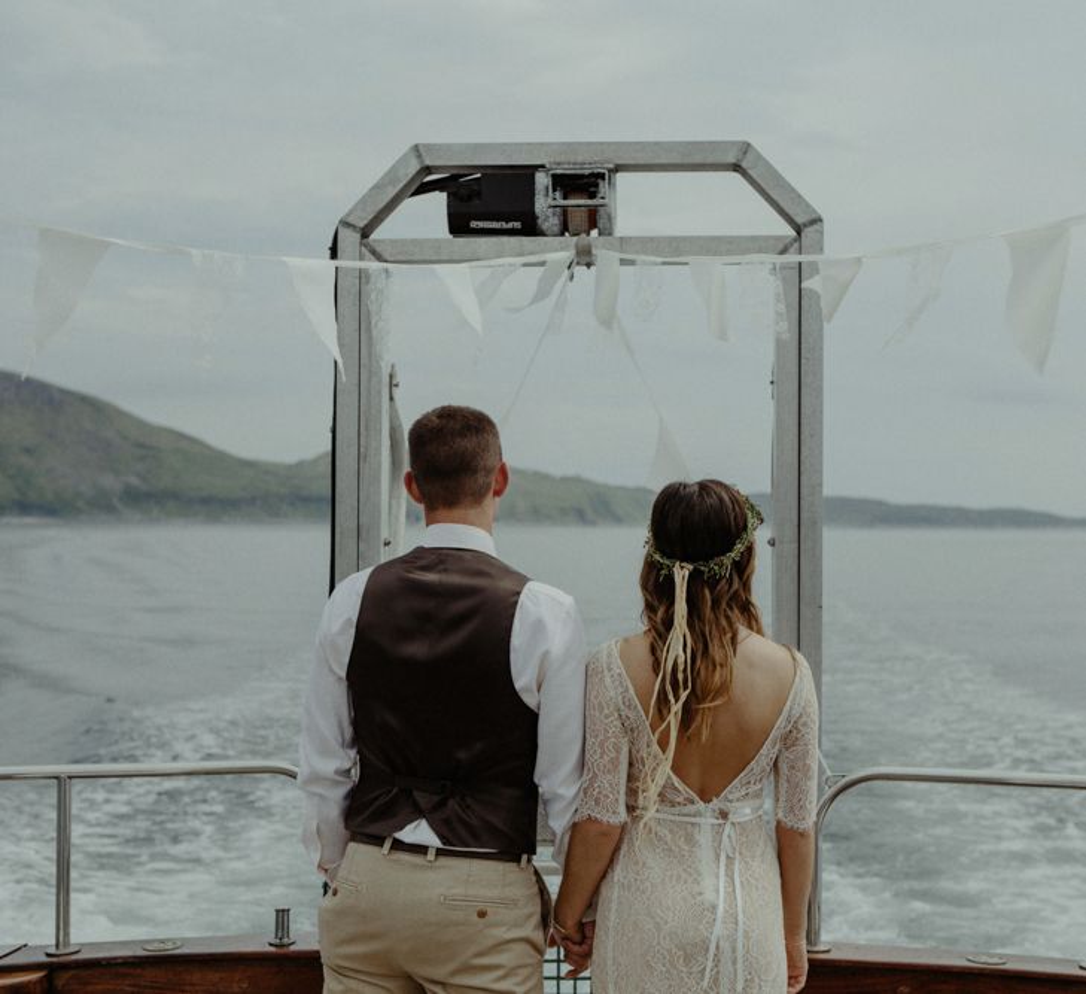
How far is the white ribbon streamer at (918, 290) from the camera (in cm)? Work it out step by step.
Endpoints: (947, 245), (888, 346)
True size ≈ 24.2 cm
Size in the image = √((947 − 888)² + (346 − 245)²) = 117 px
Focal length ≈ 1320 px
Depth = focal length × true size / size in the image = 1320 × 24.2 / 117 = 273.0 cm
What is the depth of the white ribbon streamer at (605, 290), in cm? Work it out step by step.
Endpoints: (608, 251), (606, 329)
True size ≈ 16.7 cm
Size in the image = √((608 − 606)² + (329 − 251)²) = 78 px
Depth = focal length × true size / size in the image = 1320 × 16.7 / 78 = 282.6 cm
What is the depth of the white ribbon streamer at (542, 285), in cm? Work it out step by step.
Endpoints: (567, 256), (522, 310)
True size ≈ 15.8 cm
Size in the image = √((567 − 522)² + (310 − 256)²) = 70 px
Depth = focal length × true size / size in the image = 1320 × 15.8 / 70 = 297.9 cm
